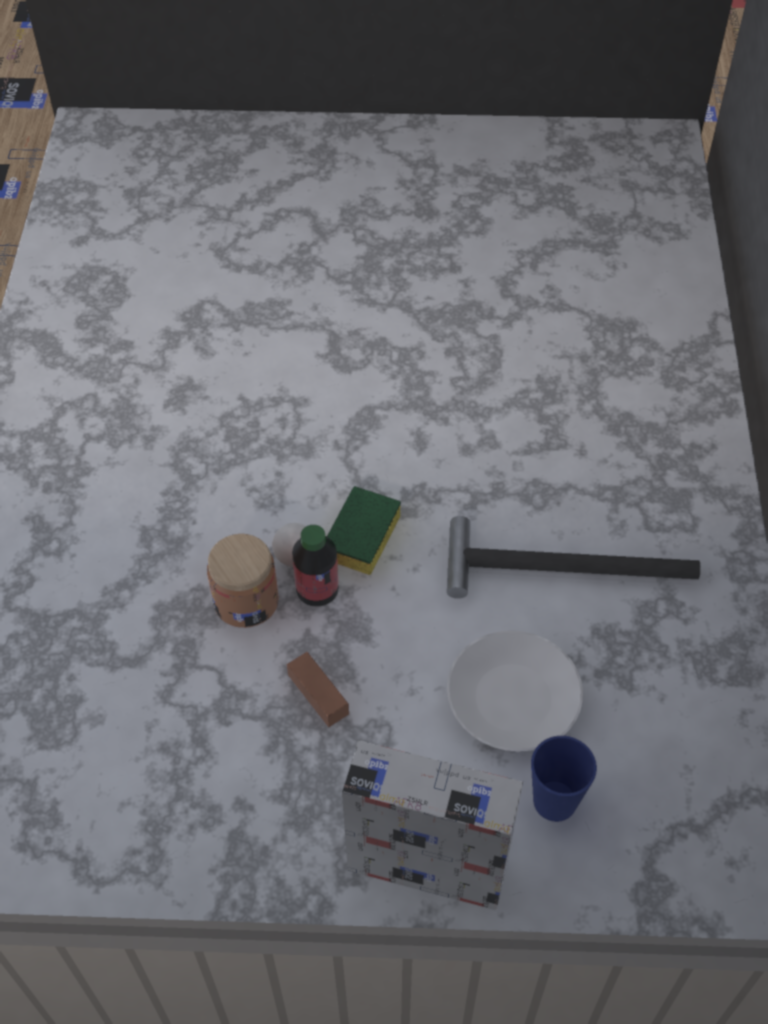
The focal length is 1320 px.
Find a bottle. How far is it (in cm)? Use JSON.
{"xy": [315, 567], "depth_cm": 159.4}
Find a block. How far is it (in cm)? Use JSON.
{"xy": [318, 689], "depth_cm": 156.0}
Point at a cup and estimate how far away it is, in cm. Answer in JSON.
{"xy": [561, 775], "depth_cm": 150.6}
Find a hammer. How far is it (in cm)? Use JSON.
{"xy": [550, 562], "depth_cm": 167.3}
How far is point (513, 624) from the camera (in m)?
1.646
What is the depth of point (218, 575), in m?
1.573
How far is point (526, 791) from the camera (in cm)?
151.6
